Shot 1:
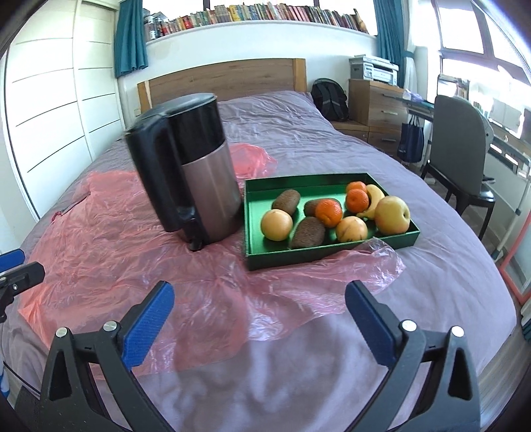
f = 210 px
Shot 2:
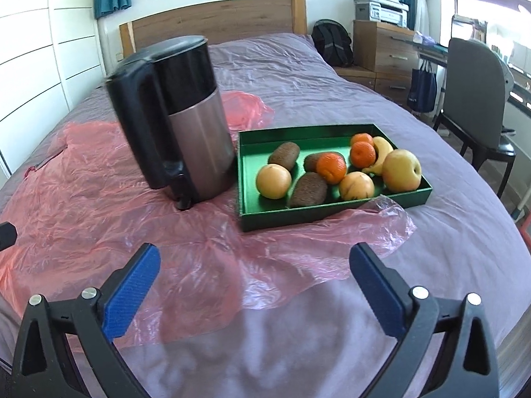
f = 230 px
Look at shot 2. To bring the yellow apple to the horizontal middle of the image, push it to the left.
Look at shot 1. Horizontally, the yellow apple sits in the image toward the right.
